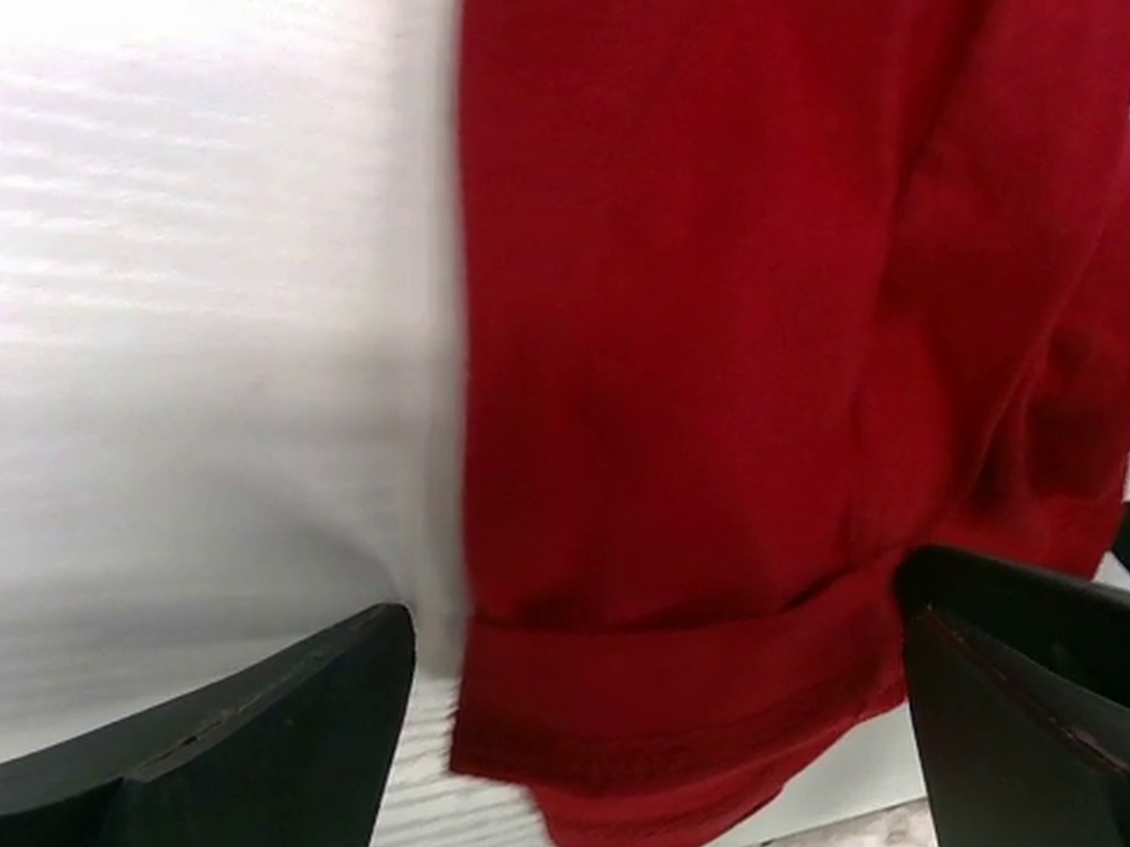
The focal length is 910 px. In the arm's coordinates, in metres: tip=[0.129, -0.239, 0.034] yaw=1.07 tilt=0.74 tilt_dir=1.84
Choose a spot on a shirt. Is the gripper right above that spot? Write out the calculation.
Shirt: pixel (650, 764)
Spot straight below the gripper: (645, 619)
Error right in the image: about -0.002 m
Error up in the image: about -0.025 m
Image right, in the arm's axes = (cos(yaw), sin(yaw)) = (cos(1.07), sin(1.07)) = (0.480, 0.877)
Image up, in the arm's axes = (-sin(yaw), cos(yaw)) = (-0.877, 0.480)
Move = error right * image right + error up * image up = -0.002 * (0.480, 0.877) + (-0.025) * (-0.877, 0.480) = (0.021, -0.014) m
Target = tip + move = (0.129, -0.239) + (0.021, -0.014) = (0.150, -0.253) m
Length of the move = sqrt(0.021^2 + (-0.014)^2) = 0.025 m
Lined up (within 0.02 m)? 0.025 >= 0.02, so no
